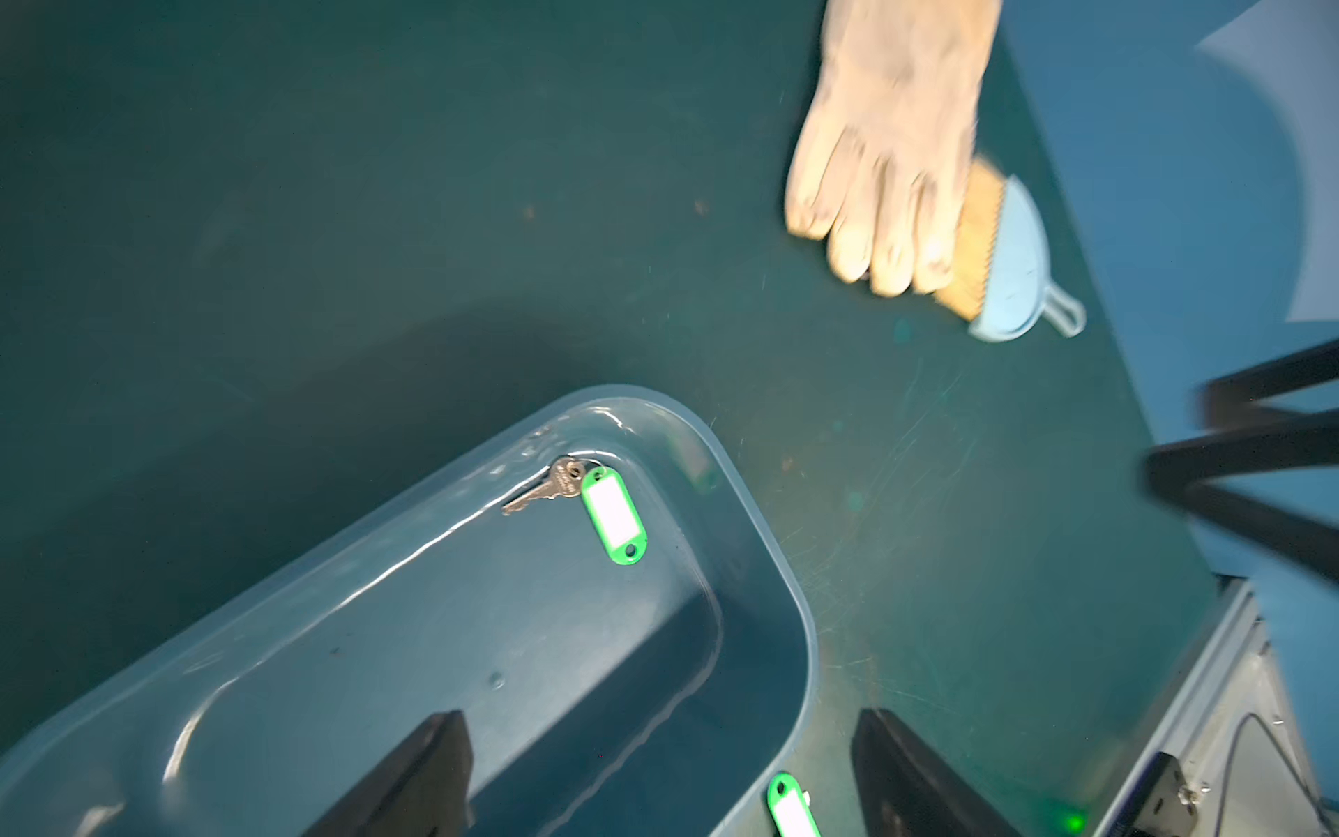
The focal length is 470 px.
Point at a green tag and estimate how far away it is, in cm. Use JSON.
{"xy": [607, 498], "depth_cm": 22.8}
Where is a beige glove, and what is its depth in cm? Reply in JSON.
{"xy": [876, 184], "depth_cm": 29.5}
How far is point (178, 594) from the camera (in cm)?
17.2
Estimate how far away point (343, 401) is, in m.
0.195
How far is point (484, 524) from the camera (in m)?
0.210
